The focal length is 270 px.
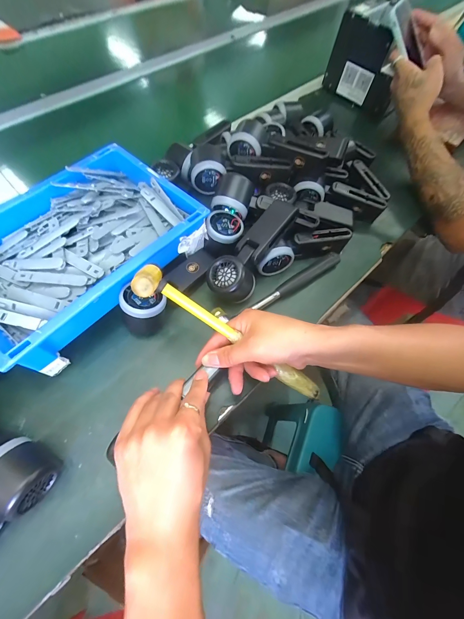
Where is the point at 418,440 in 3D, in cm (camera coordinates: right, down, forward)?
(31.3, 22.0, 45.9)

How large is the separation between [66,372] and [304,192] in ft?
1.505

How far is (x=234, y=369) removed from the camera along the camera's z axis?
1.089ft

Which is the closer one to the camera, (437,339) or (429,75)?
(437,339)

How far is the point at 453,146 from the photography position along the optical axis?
1.954ft

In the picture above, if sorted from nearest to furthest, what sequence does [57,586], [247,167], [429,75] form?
[57,586]
[247,167]
[429,75]

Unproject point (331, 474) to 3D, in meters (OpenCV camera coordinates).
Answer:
(0.170, 0.281, 0.467)

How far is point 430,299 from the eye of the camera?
701mm

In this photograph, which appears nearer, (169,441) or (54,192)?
(169,441)

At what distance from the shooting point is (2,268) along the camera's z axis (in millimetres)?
358

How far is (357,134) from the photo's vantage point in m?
0.761

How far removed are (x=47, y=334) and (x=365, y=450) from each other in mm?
516

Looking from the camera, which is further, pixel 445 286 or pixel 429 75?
pixel 445 286

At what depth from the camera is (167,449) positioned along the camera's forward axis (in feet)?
0.752

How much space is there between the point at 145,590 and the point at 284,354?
22.2 centimetres

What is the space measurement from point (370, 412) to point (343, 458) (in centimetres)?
9.8

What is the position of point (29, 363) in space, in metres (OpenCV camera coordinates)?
(-0.222, 0.059, 0.300)

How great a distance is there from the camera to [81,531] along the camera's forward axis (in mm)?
290

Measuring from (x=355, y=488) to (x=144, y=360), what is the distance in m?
0.381

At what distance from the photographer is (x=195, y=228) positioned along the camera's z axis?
0.397 m

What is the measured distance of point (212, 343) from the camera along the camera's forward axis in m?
0.341

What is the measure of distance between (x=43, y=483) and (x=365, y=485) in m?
0.432

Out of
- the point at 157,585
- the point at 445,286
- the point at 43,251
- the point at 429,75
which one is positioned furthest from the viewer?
the point at 445,286
